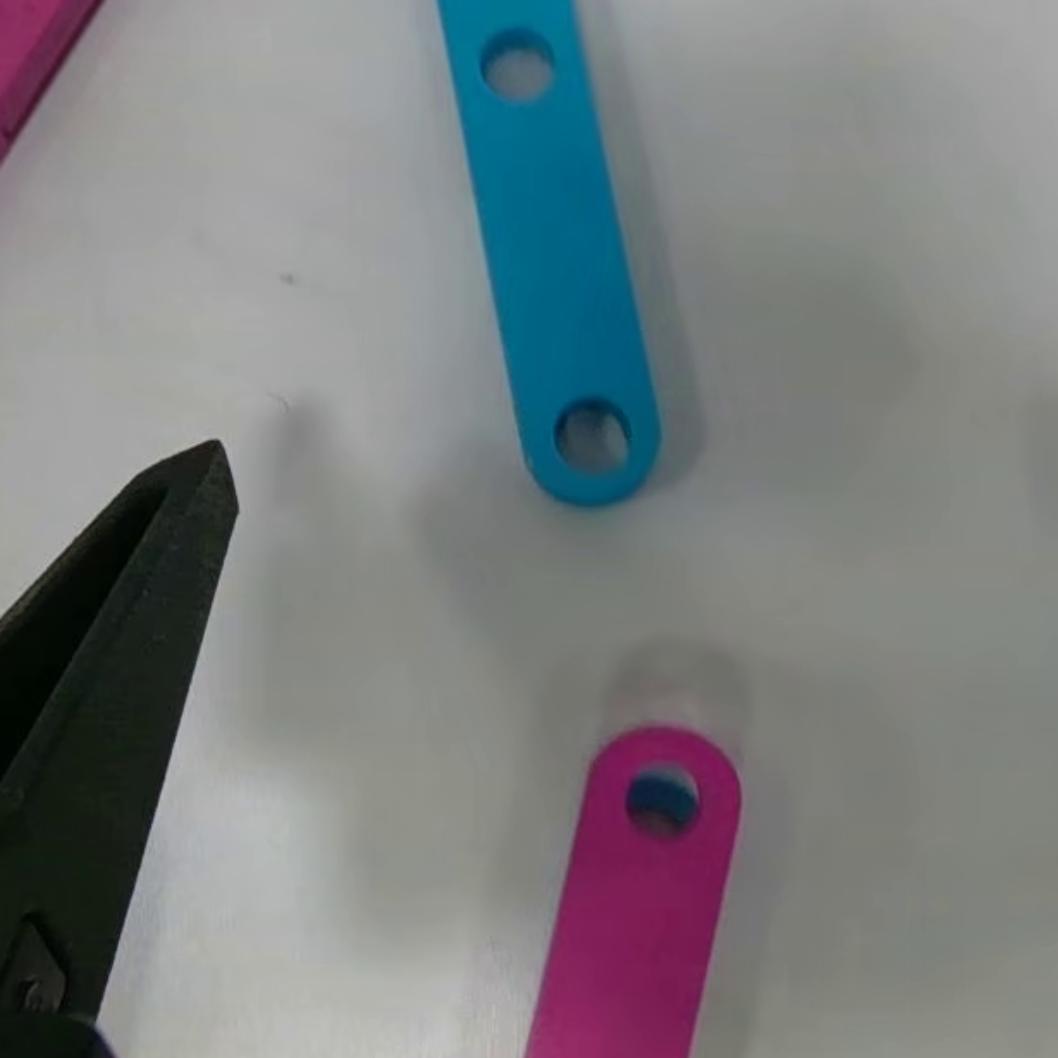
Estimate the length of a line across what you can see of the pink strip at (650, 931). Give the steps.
Real span ~ 1.9 cm
Edges: (560, 911), (713, 945)
Span in the image = sqrt((713 - 560)**2 + (945 - 911)**2) = 157 px
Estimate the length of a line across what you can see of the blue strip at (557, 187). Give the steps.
Real span ~ 1.8 cm
Edges: (477, 204), (610, 177)
Span in the image = sqrt((610 - 477)**2 + (204 - 177)**2) = 136 px
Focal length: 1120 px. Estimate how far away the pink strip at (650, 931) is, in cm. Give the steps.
Depth = focal length * real span / span in the image = 1120 * 1.9 / 157 = 13.6 cm
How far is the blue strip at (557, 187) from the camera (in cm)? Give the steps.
Depth = focal length * real span / span in the image = 1120 * 1.8 / 136 = 14.8 cm
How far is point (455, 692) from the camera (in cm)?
14.9
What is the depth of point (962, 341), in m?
0.151
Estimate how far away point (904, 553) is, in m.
0.150
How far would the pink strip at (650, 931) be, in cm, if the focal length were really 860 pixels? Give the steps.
Depth = focal length * real span / span in the image = 860 * 1.9 / 157 = 10.4 cm
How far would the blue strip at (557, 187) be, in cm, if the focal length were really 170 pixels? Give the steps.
Depth = focal length * real span / span in the image = 170 * 1.8 / 136 = 2.2 cm
